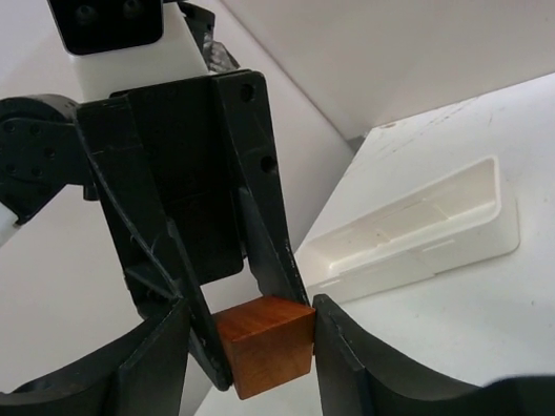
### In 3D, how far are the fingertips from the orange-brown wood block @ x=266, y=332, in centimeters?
2.2 centimeters

